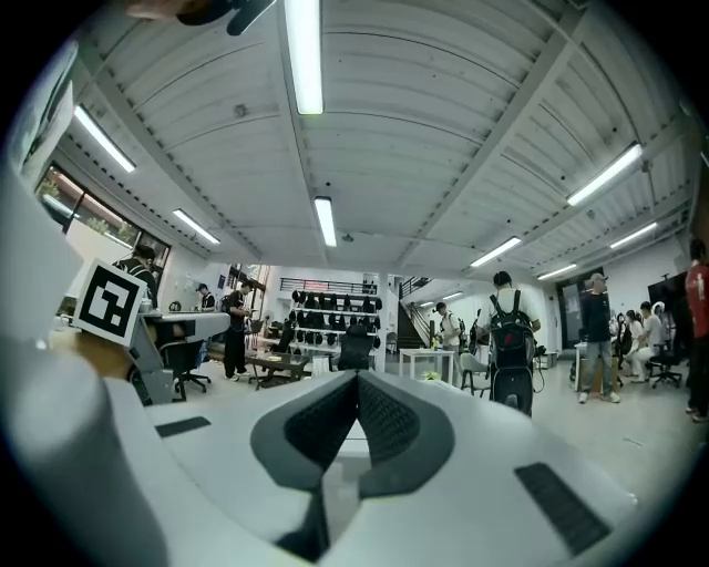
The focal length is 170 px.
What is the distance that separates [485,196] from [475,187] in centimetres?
26.0

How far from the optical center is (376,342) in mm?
3454

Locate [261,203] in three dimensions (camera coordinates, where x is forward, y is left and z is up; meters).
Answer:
(2.340, 1.573, 1.380)

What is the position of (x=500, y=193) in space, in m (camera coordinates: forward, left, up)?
(1.724, -1.988, 1.320)

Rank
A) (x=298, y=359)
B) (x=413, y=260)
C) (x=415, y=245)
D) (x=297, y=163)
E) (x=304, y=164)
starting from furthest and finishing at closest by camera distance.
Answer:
(x=413, y=260)
(x=415, y=245)
(x=298, y=359)
(x=304, y=164)
(x=297, y=163)

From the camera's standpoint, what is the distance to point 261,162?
1.602m

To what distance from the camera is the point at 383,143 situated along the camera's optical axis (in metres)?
1.419

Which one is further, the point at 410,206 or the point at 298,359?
the point at 410,206

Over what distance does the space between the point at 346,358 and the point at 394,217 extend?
93.85 inches

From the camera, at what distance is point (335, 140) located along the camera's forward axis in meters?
1.407

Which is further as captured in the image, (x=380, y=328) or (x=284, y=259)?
(x=284, y=259)

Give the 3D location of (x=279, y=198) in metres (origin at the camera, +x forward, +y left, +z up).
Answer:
(2.267, 1.214, 1.375)

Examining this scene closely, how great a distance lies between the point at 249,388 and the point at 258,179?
10.144 ft

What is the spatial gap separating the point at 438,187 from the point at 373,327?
2913mm

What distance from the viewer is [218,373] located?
2.332 meters

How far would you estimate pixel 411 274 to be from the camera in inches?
175.49

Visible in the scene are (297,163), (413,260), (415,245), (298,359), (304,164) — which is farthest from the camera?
(413,260)

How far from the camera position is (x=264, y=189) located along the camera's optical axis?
2.066 metres

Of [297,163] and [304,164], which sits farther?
[304,164]

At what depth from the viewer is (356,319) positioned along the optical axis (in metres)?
3.551

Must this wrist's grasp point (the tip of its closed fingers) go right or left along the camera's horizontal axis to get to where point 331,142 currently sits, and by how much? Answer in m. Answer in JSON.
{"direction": "left", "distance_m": 0.272}

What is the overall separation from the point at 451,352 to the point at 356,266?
304.8cm

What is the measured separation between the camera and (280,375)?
205.6 cm

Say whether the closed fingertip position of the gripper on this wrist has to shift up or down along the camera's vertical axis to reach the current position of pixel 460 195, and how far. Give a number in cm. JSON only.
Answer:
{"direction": "up", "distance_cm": 121.0}

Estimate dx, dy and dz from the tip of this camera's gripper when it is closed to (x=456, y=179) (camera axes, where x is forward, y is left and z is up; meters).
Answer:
(1.615, -1.265, 1.422)

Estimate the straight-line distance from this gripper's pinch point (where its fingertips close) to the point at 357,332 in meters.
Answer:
2.443

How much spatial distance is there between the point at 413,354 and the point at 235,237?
14.033ft
